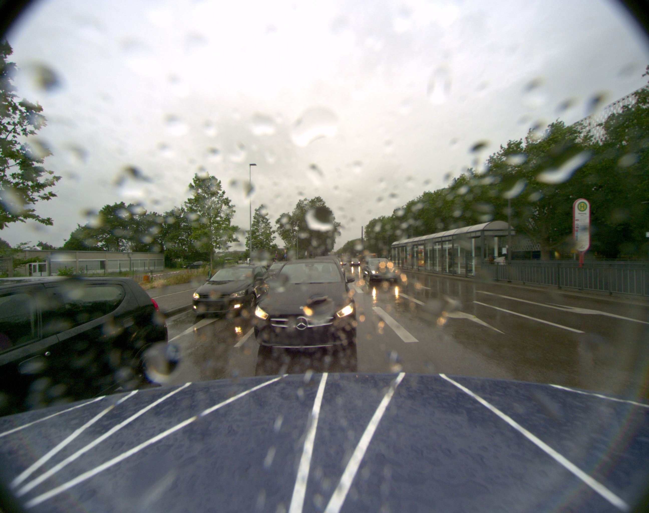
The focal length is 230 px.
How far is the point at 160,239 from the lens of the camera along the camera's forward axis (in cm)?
5678

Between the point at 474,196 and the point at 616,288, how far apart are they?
33399 millimetres

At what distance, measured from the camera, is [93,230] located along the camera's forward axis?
177 ft

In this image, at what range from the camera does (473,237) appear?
12866 mm

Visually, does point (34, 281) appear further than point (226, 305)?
Yes

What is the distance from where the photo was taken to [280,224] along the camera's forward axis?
65648 mm

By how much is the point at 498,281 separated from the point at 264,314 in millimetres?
11769

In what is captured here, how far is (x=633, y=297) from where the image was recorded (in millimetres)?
6201

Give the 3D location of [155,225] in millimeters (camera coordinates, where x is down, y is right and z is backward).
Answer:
(-8467, -42651, -57008)

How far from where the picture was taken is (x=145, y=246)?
190ft

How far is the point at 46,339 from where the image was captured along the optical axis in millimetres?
2508

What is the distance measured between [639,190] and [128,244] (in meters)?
88.5

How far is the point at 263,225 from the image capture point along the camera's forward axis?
31.4 metres

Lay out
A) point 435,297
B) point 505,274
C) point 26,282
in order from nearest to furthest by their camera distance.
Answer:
point 435,297
point 505,274
point 26,282

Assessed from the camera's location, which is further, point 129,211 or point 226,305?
point 129,211

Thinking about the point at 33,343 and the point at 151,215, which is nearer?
the point at 33,343

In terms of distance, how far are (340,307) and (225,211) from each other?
1888 centimetres

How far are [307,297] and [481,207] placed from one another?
39.7 metres

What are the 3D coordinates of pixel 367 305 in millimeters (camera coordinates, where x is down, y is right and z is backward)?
(1593, 1423, -7816)

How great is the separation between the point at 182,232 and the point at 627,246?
270 ft

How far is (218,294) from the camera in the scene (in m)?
6.04

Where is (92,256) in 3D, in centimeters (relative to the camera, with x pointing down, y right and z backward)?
(-43, -3919, -3825)

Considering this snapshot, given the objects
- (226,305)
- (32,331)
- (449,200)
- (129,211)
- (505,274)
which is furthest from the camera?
(129,211)
